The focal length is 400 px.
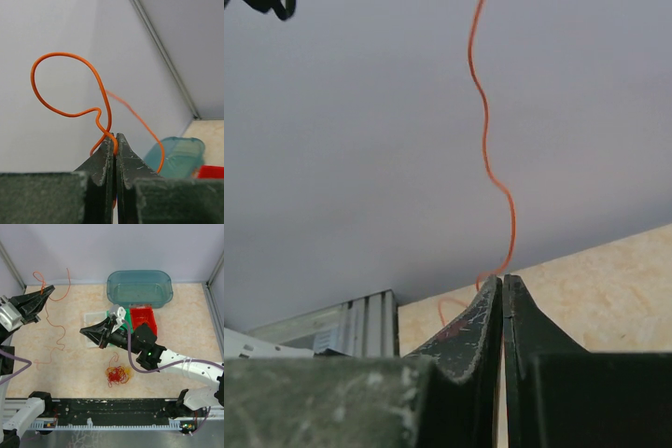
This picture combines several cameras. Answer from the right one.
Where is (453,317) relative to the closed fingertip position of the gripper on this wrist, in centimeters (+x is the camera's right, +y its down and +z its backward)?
(-1.1, 13.1, -51.6)

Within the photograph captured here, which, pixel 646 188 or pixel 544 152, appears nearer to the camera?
pixel 544 152

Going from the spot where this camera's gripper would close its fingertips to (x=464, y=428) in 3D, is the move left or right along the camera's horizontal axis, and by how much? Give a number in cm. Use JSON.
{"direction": "left", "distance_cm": 1.9}

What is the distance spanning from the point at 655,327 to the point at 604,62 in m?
0.41

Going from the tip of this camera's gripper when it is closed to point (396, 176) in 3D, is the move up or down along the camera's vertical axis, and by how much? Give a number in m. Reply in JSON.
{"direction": "up", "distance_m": 0.098}

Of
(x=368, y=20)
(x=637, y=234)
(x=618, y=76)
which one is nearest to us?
(x=368, y=20)

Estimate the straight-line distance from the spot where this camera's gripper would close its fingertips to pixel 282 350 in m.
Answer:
0.35

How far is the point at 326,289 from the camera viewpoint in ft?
2.46

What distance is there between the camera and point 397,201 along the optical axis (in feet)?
2.24

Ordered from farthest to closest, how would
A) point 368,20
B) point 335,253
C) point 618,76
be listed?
point 335,253, point 618,76, point 368,20

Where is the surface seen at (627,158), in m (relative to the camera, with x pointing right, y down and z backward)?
(0.324, -0.120, -0.693)

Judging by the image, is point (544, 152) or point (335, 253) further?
point (335, 253)

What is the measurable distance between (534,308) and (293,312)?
0.73 m

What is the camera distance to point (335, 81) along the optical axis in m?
0.59

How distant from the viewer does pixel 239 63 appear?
1.856 ft

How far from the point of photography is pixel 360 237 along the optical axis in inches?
27.89

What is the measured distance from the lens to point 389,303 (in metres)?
0.74

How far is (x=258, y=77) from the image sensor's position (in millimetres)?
576

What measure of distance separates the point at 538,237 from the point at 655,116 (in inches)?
11.86

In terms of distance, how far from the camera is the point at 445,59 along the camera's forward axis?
58.8 centimetres

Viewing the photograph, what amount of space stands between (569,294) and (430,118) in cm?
35.3

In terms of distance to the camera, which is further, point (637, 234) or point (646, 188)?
point (637, 234)

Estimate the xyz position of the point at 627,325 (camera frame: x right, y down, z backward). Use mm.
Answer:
(258, 148, -551)

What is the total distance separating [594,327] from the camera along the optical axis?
1.849ft

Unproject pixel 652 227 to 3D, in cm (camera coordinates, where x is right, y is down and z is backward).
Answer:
(41.7, 0.9, -77.3)

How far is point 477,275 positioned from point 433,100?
13.21 inches

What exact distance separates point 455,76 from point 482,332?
22.19 inches
